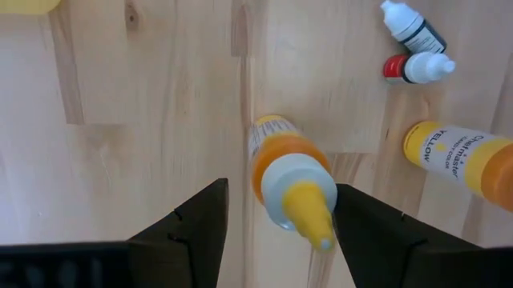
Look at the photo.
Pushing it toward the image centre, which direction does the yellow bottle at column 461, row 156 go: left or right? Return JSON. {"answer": "left"}
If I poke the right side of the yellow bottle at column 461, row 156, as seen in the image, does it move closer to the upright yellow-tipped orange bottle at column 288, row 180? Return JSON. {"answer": "yes"}
